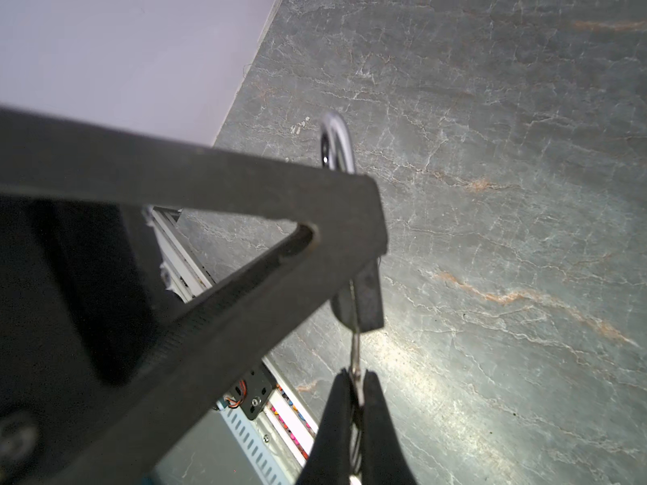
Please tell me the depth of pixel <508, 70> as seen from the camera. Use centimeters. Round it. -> 27
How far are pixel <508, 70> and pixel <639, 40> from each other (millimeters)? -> 105
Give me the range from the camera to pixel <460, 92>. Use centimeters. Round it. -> 29
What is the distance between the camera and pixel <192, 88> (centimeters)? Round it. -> 48
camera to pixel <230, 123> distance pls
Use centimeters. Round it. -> 49
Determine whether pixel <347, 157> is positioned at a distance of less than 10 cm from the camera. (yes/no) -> Yes.
